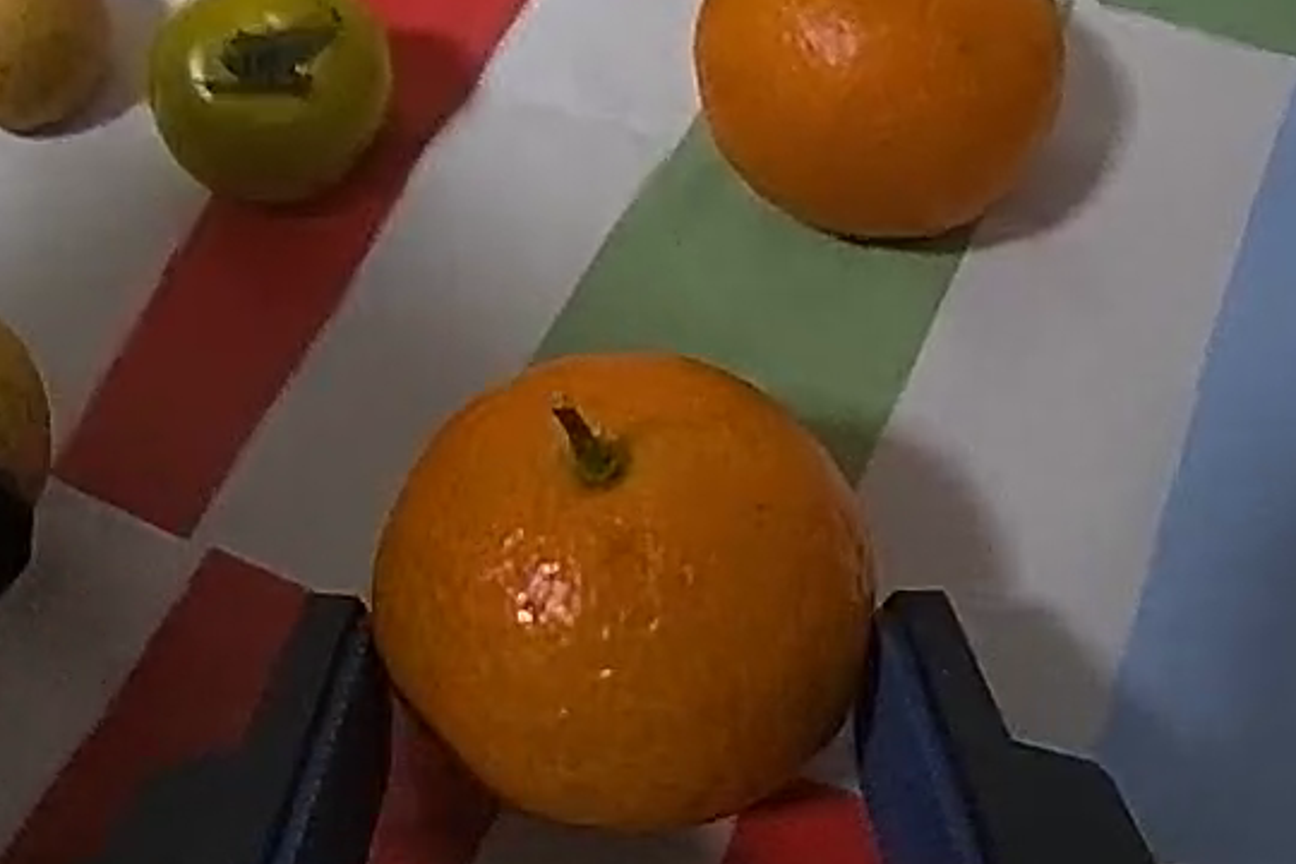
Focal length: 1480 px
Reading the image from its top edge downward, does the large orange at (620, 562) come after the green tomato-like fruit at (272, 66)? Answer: Yes.
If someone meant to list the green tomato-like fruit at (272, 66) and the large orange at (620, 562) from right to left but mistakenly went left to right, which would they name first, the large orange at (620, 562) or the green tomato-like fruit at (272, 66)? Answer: The green tomato-like fruit.
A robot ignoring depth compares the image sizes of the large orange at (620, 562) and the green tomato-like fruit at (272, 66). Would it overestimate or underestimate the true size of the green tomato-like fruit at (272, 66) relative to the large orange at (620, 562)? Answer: Underestimate.
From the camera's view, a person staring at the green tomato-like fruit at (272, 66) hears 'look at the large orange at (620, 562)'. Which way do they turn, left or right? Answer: Right.
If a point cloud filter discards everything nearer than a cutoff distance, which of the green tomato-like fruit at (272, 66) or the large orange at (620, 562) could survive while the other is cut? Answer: The green tomato-like fruit.
